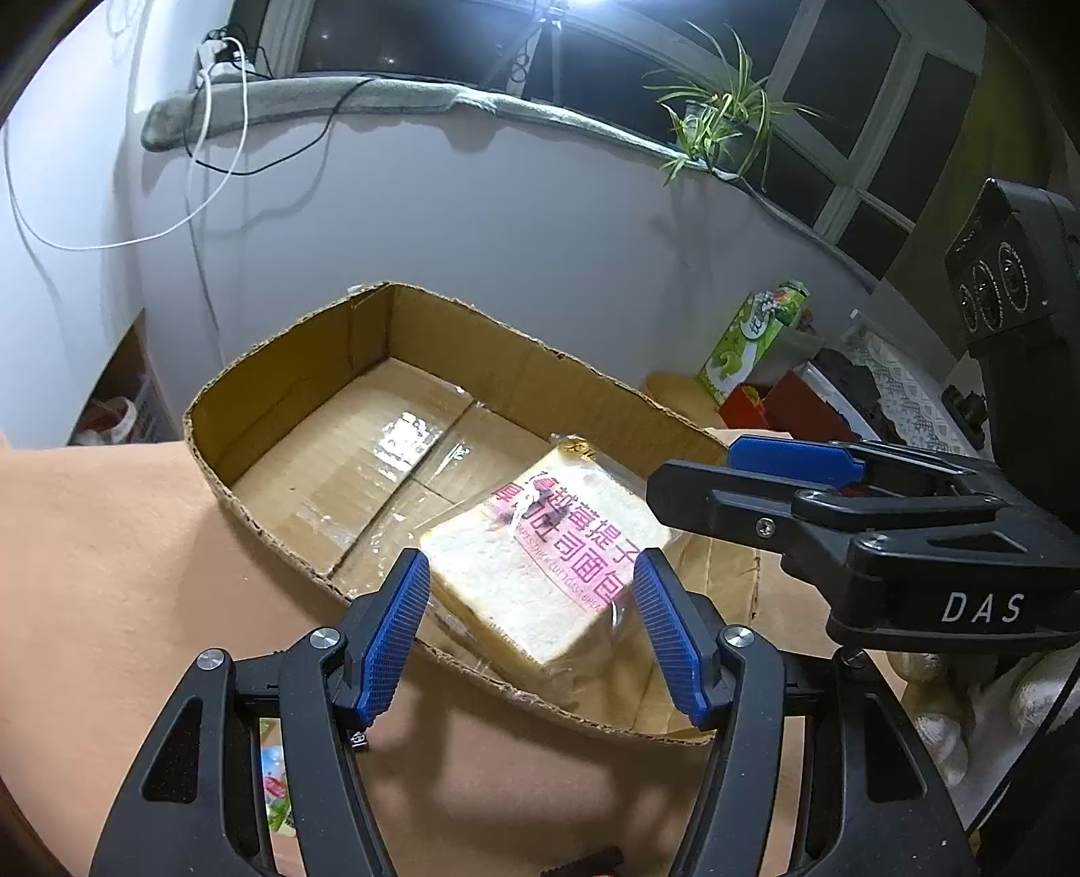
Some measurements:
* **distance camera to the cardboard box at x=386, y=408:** 24.5 centimetres
